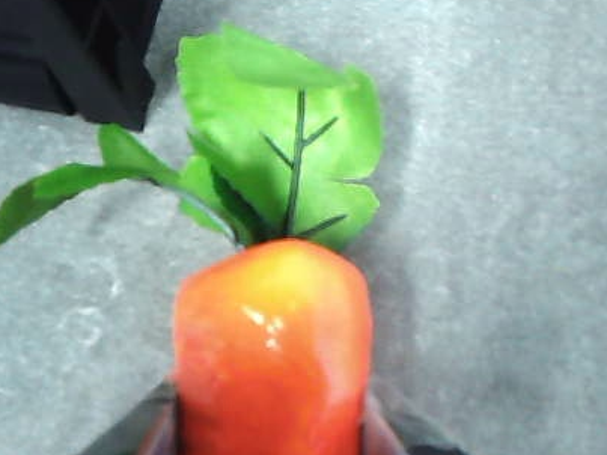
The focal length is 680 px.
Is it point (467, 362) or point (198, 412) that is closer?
point (198, 412)

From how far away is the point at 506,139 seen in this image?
0.16 metres

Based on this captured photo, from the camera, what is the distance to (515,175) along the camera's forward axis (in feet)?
0.52

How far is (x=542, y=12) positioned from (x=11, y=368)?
0.499 feet

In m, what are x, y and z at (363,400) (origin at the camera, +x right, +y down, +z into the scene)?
(0.011, 0.030, 0.119)

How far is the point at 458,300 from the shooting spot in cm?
15.1

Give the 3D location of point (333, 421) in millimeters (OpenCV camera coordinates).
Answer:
(5, 32, 111)

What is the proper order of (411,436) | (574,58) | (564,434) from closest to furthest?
(411,436) < (564,434) < (574,58)

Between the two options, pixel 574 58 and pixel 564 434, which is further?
pixel 574 58

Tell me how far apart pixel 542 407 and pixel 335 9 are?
0.11m

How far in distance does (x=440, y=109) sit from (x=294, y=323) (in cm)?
7.9

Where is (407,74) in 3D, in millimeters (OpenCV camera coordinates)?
(25, -37, 168)

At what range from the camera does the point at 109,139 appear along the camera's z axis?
0.13m

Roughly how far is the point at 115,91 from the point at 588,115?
108 mm

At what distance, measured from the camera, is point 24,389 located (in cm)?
15.2

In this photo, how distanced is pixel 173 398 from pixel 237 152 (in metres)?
0.05

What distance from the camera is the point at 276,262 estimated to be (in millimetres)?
114

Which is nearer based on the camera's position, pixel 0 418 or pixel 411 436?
pixel 411 436

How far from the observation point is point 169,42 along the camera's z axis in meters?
0.18

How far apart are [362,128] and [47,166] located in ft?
0.27

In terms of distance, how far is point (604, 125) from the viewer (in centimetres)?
16.1

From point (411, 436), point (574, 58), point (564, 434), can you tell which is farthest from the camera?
point (574, 58)

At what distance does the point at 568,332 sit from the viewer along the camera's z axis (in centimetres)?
14.7
